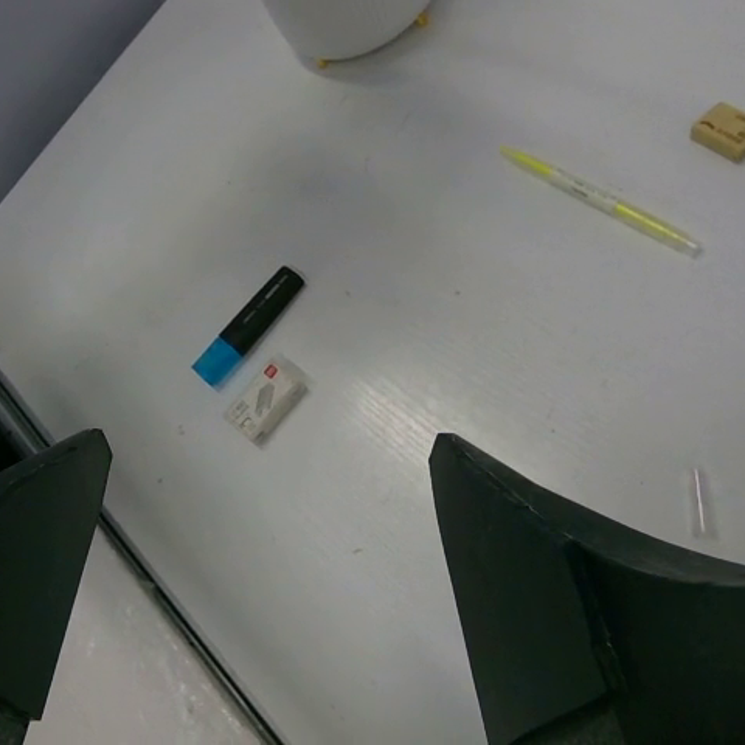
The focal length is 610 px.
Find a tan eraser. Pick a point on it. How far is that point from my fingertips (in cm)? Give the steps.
Where the fingertips would meet: at (265, 446), depth ≈ 14.9 cm
Tan eraser: at (727, 131), depth ≈ 35.6 cm
Forward = object depth - fingertip depth = 35.6 - 14.9 = 20.7 cm
Right of the fingertips ≈ 26.4 cm
Down from the fingertips ≈ -15.9 cm
Distance = sqrt(forward^2 + right^2 + down^2) = sqrt(20.7^2 + 26.4^2 + (-15.9)^2) = 37.1 cm
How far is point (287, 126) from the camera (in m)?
0.524
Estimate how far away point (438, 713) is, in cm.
32.4
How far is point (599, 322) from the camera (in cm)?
35.9
